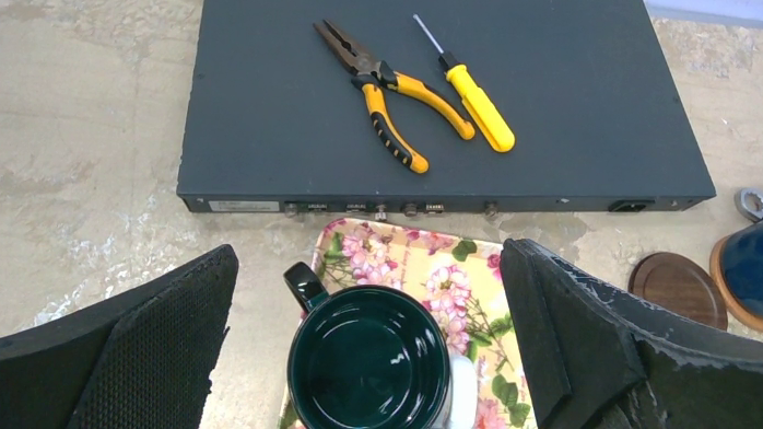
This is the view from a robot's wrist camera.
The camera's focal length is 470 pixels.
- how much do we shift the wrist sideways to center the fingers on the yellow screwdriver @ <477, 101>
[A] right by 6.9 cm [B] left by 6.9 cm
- A
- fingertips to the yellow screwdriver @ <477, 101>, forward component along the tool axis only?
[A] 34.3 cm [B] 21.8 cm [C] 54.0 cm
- B
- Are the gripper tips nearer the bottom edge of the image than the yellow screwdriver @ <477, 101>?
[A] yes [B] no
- A
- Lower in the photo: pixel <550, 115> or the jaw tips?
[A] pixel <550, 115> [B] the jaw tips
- B
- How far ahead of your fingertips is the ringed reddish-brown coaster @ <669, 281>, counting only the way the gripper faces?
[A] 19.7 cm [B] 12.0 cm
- B
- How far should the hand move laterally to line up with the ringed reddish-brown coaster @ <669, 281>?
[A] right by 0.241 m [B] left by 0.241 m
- A
